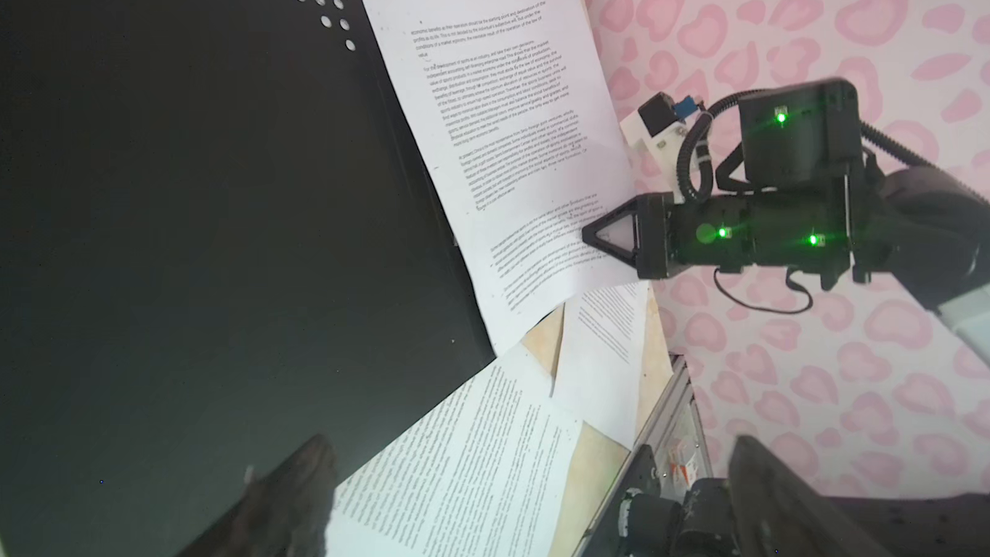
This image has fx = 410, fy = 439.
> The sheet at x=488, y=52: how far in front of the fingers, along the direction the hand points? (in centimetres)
37.0 cm forward.
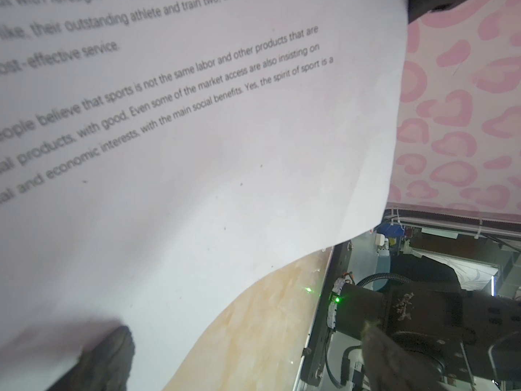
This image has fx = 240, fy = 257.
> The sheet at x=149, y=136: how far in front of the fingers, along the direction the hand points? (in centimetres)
2.5 cm forward.
